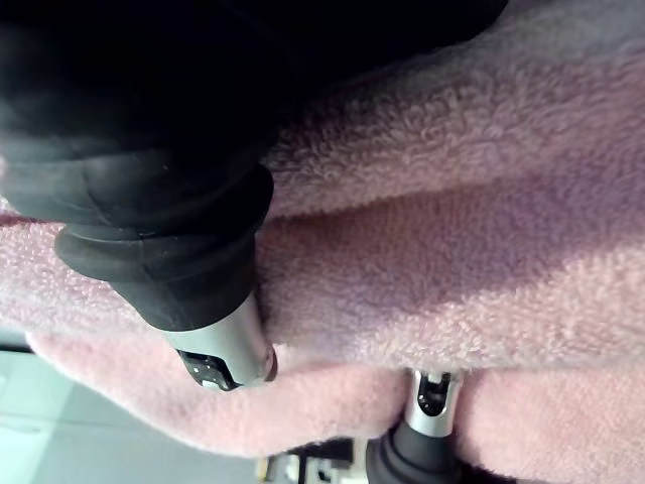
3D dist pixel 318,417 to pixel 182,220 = 11.6 centimeters
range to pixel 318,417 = 13.9 centimeters
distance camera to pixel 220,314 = 7.2 centimeters
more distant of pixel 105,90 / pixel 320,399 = pixel 320,399
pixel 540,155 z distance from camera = 6.8 centimeters
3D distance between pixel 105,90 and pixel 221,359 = 6.5 centimeters
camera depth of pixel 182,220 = 6.4 centimeters
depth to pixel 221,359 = 8.2 centimeters
